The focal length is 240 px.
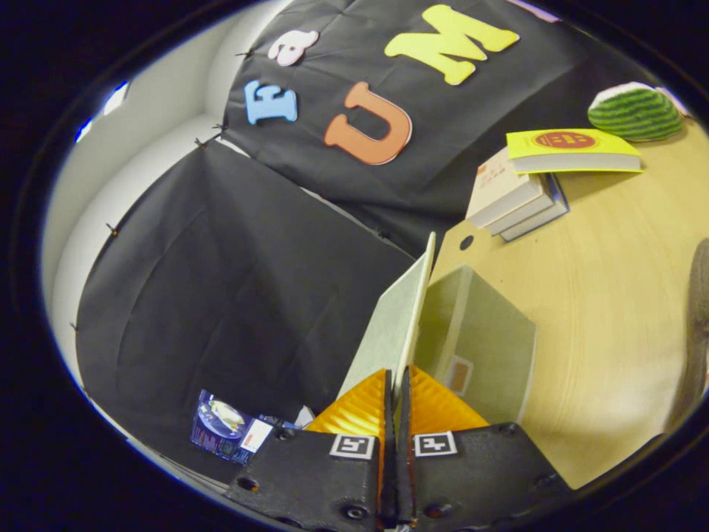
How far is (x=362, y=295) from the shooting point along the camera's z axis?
3.365 feet

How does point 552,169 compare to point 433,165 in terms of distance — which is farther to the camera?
point 433,165

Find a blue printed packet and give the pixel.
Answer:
[227, 429]

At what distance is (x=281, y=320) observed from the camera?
38.33 inches

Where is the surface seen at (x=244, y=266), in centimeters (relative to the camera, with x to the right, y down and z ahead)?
(-49.0, -0.2, 100.0)

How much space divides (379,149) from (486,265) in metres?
0.590

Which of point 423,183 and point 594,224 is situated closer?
point 594,224

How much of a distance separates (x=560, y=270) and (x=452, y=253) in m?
0.414

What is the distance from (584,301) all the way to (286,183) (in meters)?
1.221

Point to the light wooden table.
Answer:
(615, 295)

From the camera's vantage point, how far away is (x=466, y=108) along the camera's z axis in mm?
485

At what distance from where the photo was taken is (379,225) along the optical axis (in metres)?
1.081

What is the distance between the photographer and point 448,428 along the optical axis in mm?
71

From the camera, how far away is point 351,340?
0.976 meters

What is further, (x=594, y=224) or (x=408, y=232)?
(x=408, y=232)

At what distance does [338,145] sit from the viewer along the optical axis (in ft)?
2.780

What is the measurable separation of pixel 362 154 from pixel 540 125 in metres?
0.624

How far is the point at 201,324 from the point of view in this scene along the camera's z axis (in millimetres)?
899

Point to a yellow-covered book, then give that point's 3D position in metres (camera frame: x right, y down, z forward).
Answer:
(571, 148), at (0.369, -0.257, 0.247)

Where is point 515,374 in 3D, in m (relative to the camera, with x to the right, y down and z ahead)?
(0.185, 0.148, 0.211)
